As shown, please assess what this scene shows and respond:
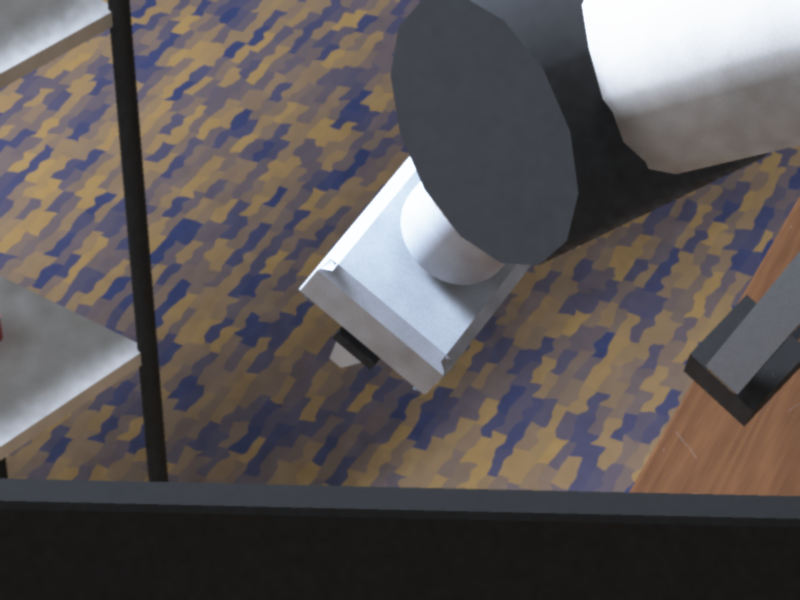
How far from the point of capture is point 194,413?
8.837 ft

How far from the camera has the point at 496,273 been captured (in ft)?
3.282

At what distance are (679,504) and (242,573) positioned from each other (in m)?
0.075

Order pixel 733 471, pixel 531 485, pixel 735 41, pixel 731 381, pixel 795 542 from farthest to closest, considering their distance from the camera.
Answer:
pixel 531 485 → pixel 733 471 → pixel 731 381 → pixel 735 41 → pixel 795 542

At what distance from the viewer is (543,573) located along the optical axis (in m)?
0.475

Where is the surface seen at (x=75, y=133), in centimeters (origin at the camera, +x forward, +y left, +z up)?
(312.2, 36.1, 18.5)

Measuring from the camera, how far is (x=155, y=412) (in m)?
2.261

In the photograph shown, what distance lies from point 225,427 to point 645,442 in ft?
1.309

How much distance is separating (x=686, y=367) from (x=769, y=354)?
0.190 ft

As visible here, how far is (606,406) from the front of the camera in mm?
2692

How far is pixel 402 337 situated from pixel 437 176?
104mm

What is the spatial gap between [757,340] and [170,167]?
1957 millimetres

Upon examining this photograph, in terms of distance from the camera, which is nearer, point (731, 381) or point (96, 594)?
point (96, 594)

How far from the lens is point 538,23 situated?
835 mm

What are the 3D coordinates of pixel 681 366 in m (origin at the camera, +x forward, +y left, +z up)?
(2.743, -0.275, -0.065)

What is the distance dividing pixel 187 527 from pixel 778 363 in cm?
72.6

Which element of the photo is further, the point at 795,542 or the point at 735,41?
the point at 735,41

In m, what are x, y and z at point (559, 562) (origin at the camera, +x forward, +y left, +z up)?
(0.473, -0.027, -0.044)

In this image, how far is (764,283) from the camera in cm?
138.5

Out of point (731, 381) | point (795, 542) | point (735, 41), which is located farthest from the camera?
point (731, 381)

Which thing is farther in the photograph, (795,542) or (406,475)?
(406,475)

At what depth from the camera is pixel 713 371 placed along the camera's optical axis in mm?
1166

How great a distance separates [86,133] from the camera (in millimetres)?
3122
